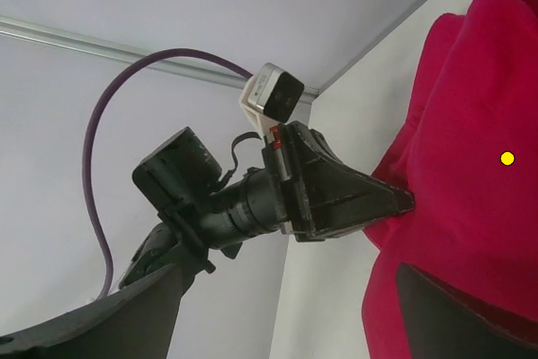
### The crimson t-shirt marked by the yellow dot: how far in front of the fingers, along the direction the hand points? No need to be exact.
roughly 3 inches

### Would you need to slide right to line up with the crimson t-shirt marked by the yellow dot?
yes

